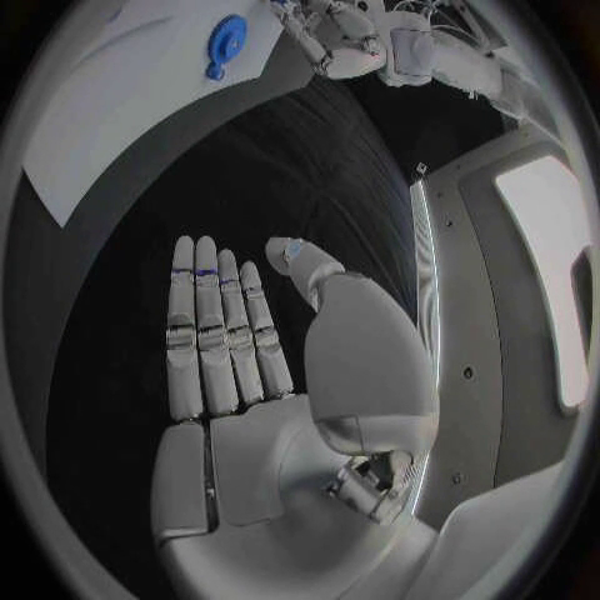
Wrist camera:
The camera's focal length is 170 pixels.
Less than 150 centimetres from the camera: is that where the point at x=333, y=148 is?
Answer:
Yes.
Less than 110 centimetres from the camera: is that where the point at x=423, y=190 is?
Answer:
No.
Less than 50 centimetres from the camera: is that where the point at x=346, y=141 is?
Answer:
No.
Less than 100 centimetres from the camera: is that where the point at x=434, y=193 is?
Answer:
No.
Less than 240 centimetres from the camera: is that where the point at x=403, y=273 is?
Answer:
Yes.
